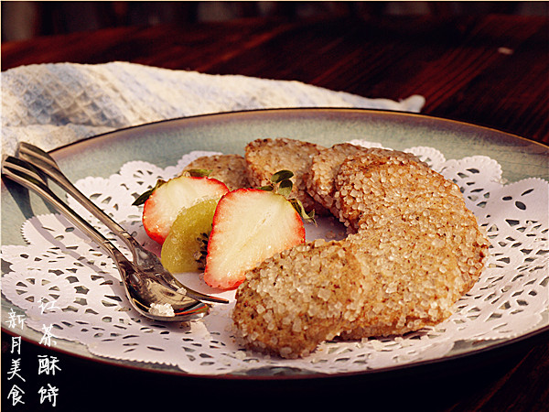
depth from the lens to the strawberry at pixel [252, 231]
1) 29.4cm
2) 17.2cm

1

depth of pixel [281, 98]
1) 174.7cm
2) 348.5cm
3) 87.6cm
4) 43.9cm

4

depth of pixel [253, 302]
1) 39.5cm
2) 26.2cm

2

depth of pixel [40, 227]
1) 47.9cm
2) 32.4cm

2

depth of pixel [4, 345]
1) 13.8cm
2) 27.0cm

2

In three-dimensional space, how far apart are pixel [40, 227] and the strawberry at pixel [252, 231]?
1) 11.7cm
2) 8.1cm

2

